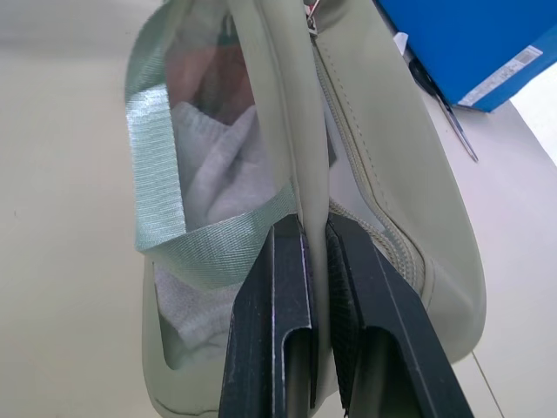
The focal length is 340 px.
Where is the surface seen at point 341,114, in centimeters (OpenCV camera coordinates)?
(2.5, -3.5, 12.8)

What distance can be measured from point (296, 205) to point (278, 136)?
0.072 feet

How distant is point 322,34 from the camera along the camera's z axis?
142 millimetres

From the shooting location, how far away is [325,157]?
0.089m

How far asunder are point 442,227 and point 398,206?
0.054 feet

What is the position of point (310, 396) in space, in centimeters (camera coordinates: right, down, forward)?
(0.7, 3.5, 6.4)

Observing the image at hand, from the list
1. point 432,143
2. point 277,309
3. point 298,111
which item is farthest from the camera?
point 432,143

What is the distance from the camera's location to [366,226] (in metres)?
0.099

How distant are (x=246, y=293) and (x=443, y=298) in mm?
65

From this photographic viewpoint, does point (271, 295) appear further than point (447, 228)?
No

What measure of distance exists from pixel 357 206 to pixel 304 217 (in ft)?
0.095

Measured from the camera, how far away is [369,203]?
0.358 feet

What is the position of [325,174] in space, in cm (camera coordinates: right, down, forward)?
(1.3, -0.8, 8.7)

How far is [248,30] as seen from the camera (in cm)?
10.2

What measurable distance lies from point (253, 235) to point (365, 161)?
0.048m

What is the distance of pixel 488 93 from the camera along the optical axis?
475 mm

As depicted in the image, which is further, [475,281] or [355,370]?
[475,281]

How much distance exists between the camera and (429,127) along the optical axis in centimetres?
13.3

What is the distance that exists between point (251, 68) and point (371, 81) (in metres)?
0.057

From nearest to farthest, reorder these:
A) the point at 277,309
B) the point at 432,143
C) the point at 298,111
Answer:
the point at 277,309 < the point at 298,111 < the point at 432,143

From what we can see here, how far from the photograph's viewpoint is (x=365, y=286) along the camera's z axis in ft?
0.210

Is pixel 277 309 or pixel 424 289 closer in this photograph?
pixel 277 309

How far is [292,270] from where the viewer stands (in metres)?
0.066
